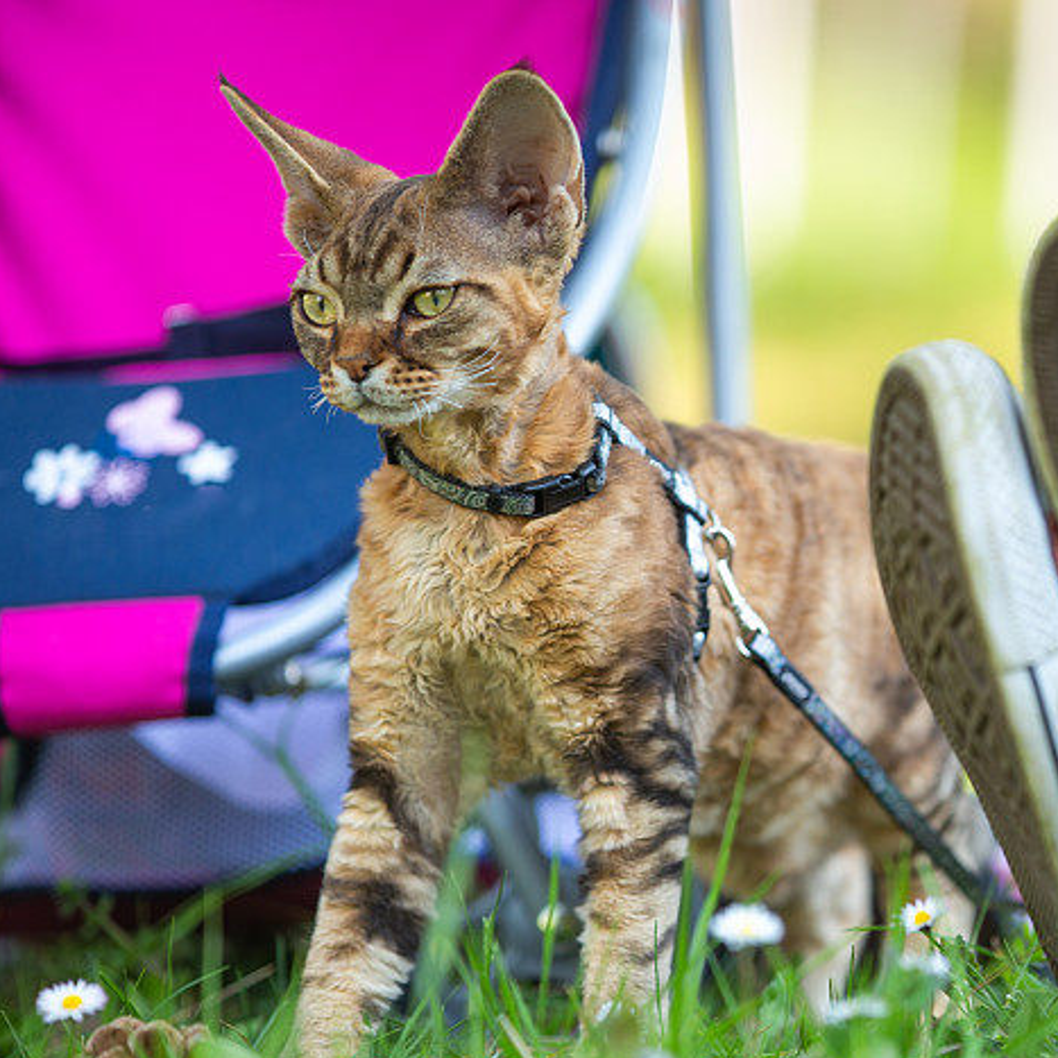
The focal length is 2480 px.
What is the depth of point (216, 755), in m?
1.097
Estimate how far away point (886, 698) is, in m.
0.967
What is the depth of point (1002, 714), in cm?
72.5
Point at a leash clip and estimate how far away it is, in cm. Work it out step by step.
Location: (732, 587)
Edge pixels: (712, 517), (751, 655)
Apparent span = sqrt((751 - 712)^2 + (655 - 517)^2) = 143 px
Real span ≈ 4.9 cm
Distance = focal length * real span / apparent span = 2480 * 4.9 / 143 = 85.0 cm
